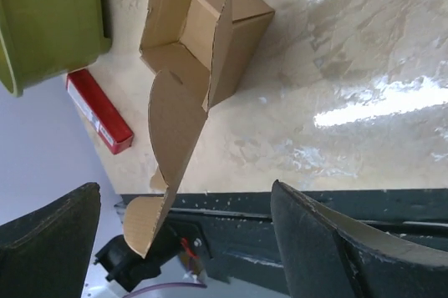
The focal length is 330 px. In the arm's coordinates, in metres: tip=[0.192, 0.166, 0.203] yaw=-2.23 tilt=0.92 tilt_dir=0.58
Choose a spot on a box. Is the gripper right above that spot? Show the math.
Box: pixel (194, 14)
Where the gripper would land: (383, 80)
Error right in the image ≈ -0.213 m
Error up in the image ≈ 0.010 m
Image right, in the arm's axes = (cos(yaw), sin(yaw)) = (cos(-2.23), sin(-2.23)) = (-0.612, -0.790)
Image up, in the arm's axes = (-sin(yaw), cos(yaw)) = (0.790, -0.612)
Move = error right · image right + error up · image up = -0.213 · (-0.612, -0.790) + 0.010 · (0.790, -0.612) = (0.138, 0.162) m
New position = tip + move = (0.192, 0.166) + (0.138, 0.162) = (0.330, 0.328) m
Distance to move = √(0.138² + 0.162²) = 0.213 m
Lined up (within 0.02 m)? 0.213 ≥ 0.02, so no
